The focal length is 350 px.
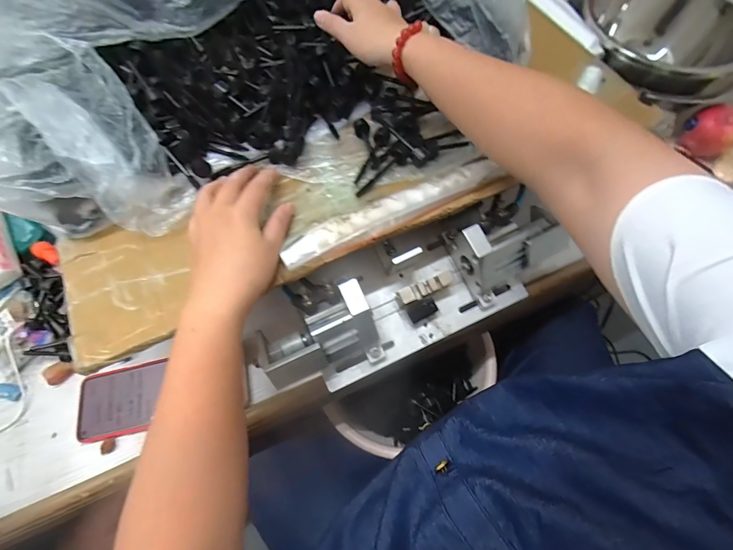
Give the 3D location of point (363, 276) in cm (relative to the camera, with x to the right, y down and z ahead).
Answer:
(-0.4, 0.2, 44.5)

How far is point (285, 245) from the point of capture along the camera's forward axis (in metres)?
0.35

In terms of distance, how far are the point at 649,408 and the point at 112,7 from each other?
60.6 cm

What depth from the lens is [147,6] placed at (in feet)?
1.30

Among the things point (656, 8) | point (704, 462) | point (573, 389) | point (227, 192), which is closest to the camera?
point (704, 462)

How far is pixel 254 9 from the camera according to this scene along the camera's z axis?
1.614 feet

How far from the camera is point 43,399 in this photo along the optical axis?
433mm

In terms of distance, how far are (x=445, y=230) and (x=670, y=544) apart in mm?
350

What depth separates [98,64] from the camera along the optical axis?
0.36 m

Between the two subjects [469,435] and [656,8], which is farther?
[656,8]

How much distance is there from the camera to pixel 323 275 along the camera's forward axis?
0.43 metres

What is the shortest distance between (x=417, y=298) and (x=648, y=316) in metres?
0.22

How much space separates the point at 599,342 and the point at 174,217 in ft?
2.06

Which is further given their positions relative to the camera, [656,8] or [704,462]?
[656,8]

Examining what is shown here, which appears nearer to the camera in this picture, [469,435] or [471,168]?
[469,435]

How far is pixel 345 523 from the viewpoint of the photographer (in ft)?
0.95

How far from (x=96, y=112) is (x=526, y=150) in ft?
1.35

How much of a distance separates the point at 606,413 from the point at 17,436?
605 mm

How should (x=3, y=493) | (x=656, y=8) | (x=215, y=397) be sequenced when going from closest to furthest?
(x=215, y=397) → (x=3, y=493) → (x=656, y=8)

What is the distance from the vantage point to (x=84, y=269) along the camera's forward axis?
362mm

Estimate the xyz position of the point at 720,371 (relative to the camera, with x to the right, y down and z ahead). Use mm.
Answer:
(169, 46, 168)

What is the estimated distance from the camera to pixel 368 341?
39.7cm

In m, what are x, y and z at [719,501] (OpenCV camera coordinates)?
(0.158, 0.102, 0.158)
